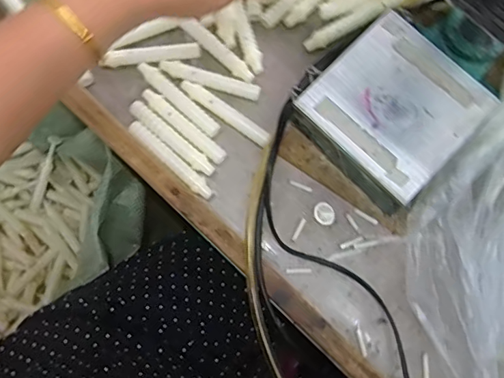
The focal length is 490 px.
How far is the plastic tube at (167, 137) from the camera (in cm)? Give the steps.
Endpoints: (131, 104), (212, 173)
True span: about 9.5 cm
Apparent span = sqrt((212 - 131)^2 + (173 - 104)^2) = 106 px
Depth = focal length * true span / apparent span = 490 * 9.5 / 106 = 43.9 cm
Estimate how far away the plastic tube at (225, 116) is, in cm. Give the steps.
Endpoints: (182, 82), (268, 142)
True span: about 9.5 cm
Apparent span = sqrt((268 - 182)^2 + (142 - 82)^2) = 105 px
Depth = focal length * true span / apparent span = 490 * 9.5 / 105 = 44.3 cm
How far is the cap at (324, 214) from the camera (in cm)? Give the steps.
Endpoints: (324, 201), (324, 225)
True span: about 2.1 cm
Apparent span = 225 - 201 = 24 px
Depth = focal length * true span / apparent span = 490 * 2.1 / 24 = 42.9 cm
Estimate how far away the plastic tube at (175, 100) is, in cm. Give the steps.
Endpoints: (140, 64), (216, 134)
True span: about 9.4 cm
Apparent span = sqrt((216 - 140)^2 + (134 - 64)^2) = 103 px
Depth = focal length * true span / apparent span = 490 * 9.4 / 103 = 44.7 cm
